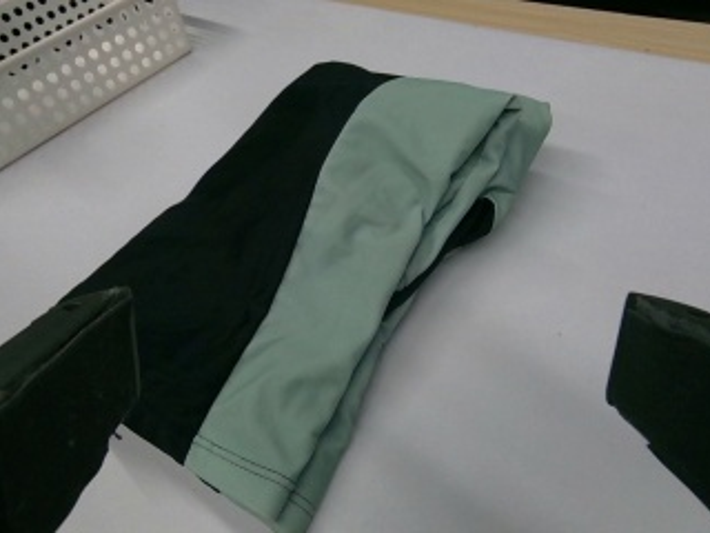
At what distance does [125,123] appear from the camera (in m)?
0.413

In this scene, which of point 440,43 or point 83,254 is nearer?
point 83,254

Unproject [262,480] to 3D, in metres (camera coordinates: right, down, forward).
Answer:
(-0.035, 0.081, 0.180)

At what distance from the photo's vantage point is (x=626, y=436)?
194mm

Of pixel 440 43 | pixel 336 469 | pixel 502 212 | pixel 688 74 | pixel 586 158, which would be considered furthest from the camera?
pixel 440 43

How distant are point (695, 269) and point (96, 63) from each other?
1.541ft

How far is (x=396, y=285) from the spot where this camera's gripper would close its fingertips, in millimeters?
107

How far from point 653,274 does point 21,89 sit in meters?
0.467

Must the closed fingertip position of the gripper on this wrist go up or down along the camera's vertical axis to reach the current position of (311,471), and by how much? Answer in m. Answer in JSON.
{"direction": "down", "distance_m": 0.073}

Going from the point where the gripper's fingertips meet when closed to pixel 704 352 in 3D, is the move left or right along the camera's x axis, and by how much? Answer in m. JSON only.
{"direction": "right", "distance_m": 0.050}

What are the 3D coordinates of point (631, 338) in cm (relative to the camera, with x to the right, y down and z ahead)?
(4.8, 1.3, 8.7)

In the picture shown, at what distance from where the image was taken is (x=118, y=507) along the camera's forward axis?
205mm

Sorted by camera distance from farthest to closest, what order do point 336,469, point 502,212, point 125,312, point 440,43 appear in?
1. point 440,43
2. point 502,212
3. point 336,469
4. point 125,312

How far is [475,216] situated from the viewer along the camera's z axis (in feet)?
0.804

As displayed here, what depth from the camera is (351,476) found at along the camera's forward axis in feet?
0.655

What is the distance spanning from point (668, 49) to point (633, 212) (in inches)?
6.19

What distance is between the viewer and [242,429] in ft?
0.630

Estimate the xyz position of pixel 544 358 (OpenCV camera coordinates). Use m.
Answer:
(0.083, 0.041, 0.219)

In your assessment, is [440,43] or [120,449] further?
[440,43]

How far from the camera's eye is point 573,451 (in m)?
0.193

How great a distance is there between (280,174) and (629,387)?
0.194 m

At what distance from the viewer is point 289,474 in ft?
0.593

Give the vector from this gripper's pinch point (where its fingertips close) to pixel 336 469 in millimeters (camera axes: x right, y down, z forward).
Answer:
(-9, 77, 89)

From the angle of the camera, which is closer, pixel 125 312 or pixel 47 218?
pixel 125 312

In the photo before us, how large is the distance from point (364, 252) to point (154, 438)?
124 mm

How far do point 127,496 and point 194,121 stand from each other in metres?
0.294

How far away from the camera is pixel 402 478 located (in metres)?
0.196
